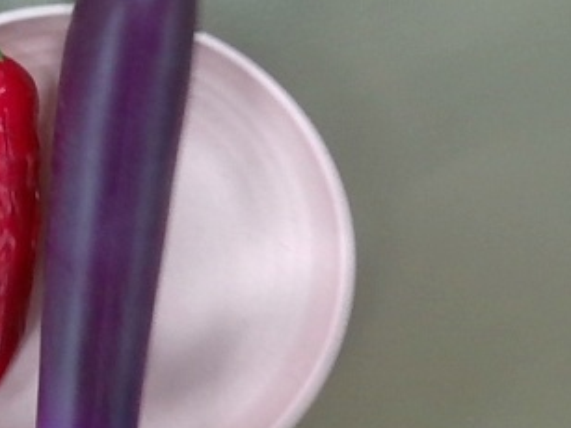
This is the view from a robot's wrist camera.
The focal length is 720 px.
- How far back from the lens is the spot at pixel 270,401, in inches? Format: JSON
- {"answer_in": 11.7}
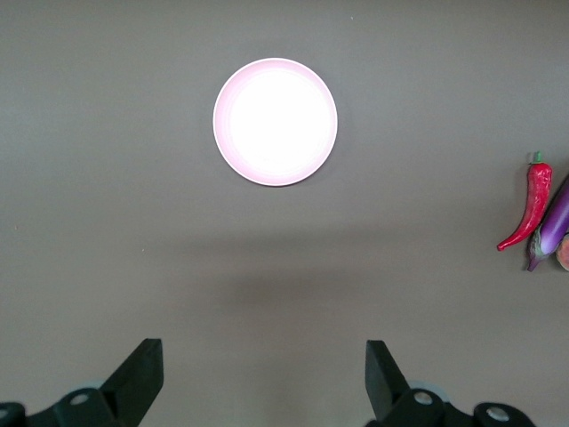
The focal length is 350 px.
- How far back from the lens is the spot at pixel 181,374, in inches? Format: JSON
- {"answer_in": 25.3}
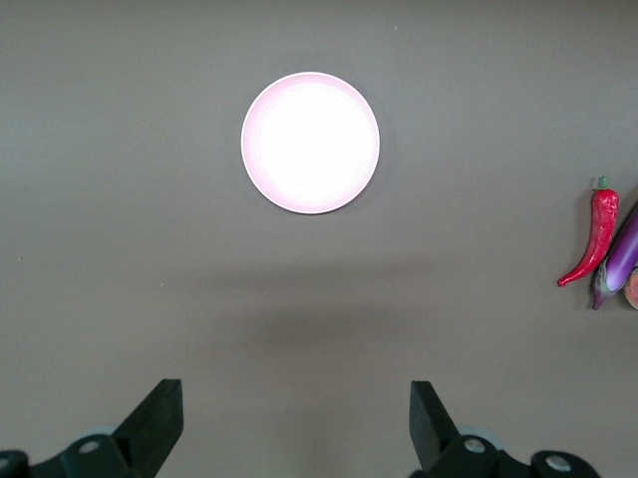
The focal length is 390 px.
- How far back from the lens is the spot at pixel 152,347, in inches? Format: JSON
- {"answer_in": 24.4}
